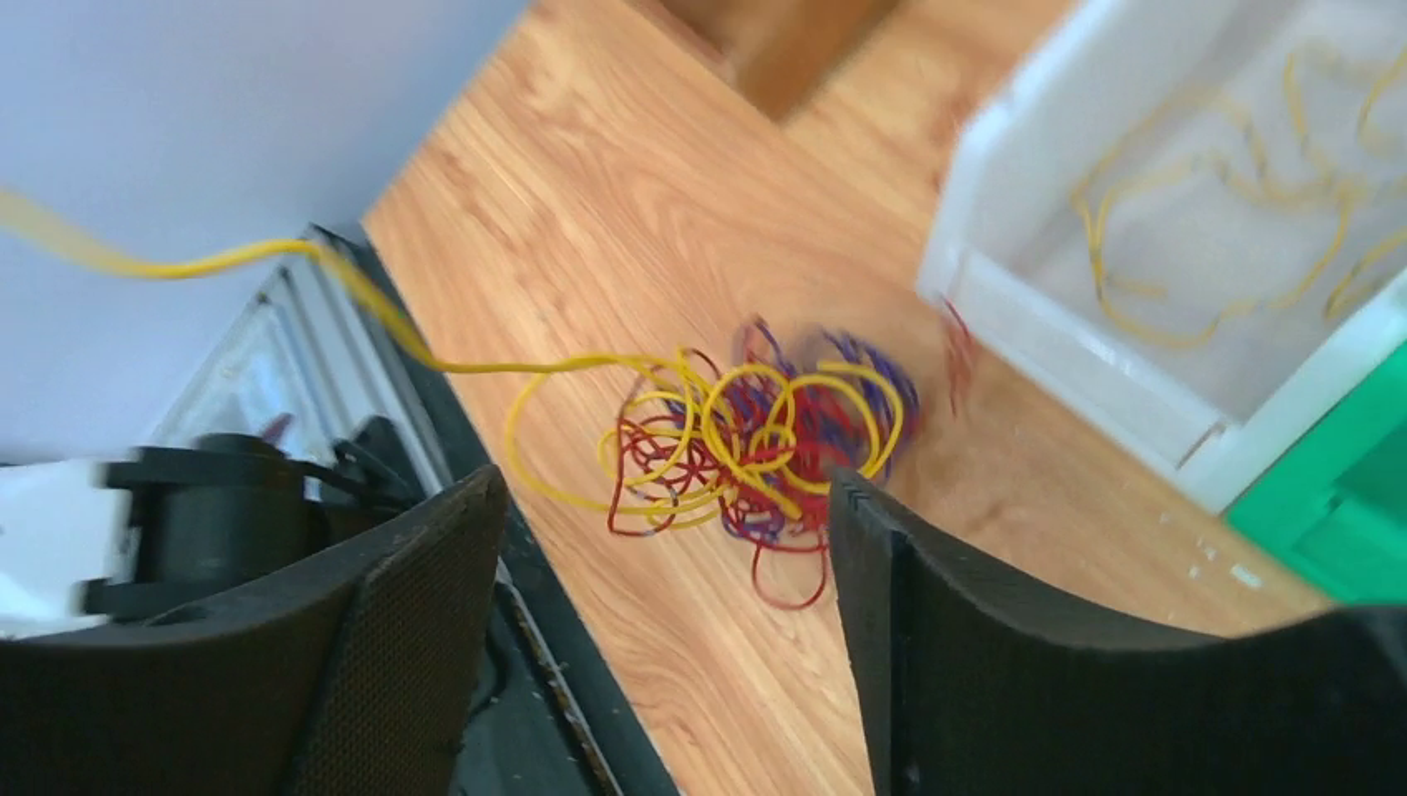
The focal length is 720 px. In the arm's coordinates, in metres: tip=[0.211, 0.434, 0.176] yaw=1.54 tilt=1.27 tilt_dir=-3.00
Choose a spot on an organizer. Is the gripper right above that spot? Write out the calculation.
Organizer: pixel (1165, 256)
Where the gripper would land: (878, 568)
Offset right in the image ≈ 0.116 m
Offset up in the image ≈ 0.101 m
Image right, in the arm's axes = (cos(yaw), sin(yaw)) = (cos(1.54), sin(1.54)) = (0.031, 1.000)
Image up, in the arm's axes = (-sin(yaw), cos(yaw)) = (-1.000, 0.031)
Move = offset right * image right + offset up * image up = 0.116 * (0.031, 1.000) + 0.101 * (-1.000, 0.031) = (-0.097, 0.119) m
New position = tip + move = (0.211, 0.434) + (-0.097, 0.119) = (0.114, 0.553) m
Distance to move = sqrt((-0.097)^2 + 0.119^2) = 0.154 m
Lined up (within 0.02 m)? 0.154 >= 0.02, so no
